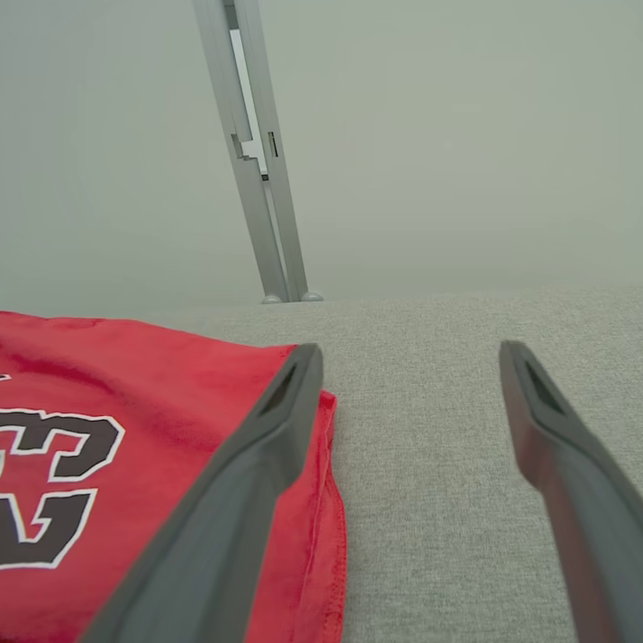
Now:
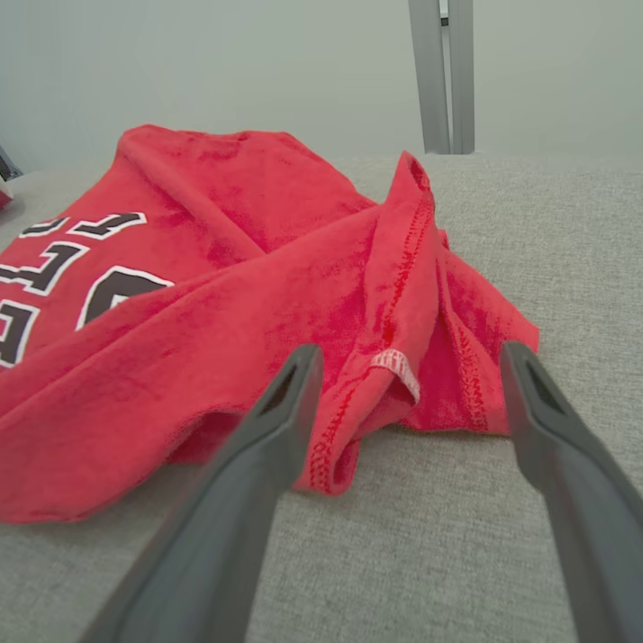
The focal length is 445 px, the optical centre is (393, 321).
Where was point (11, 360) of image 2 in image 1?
out of view
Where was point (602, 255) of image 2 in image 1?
[373, 356]
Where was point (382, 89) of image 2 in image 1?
[221, 237]
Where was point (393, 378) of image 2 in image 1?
hidden
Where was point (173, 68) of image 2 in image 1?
[10, 224]
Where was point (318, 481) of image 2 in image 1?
hidden
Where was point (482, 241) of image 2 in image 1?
hidden
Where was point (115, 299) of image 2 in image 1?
out of view
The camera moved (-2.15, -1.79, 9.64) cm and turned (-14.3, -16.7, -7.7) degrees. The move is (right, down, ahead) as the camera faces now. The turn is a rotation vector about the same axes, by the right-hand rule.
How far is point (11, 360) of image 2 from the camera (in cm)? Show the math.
Same point in image 1: out of view, so can't triangulate
Estimated depth: about 17.6 cm
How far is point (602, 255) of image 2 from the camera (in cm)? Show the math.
Same point in image 1: (373, 356)
Lens distortion: small
Without the rotation = (373, 356) rotated by (14.3, 16.7, 7.7) degrees = (509, 249)
Parallax in x = 509 - 602 = -93 px
Pixels from centre = 509 - 393 = 116 px
Depth = (focal length * move right - pixels from centre * move ahead) / parallax = (445 * (-2.15) - 116 * 9.64) / (-93) = (-956.75 - 1118.24) / (-93) = -2074.99 / (-93) = 22.3 cm
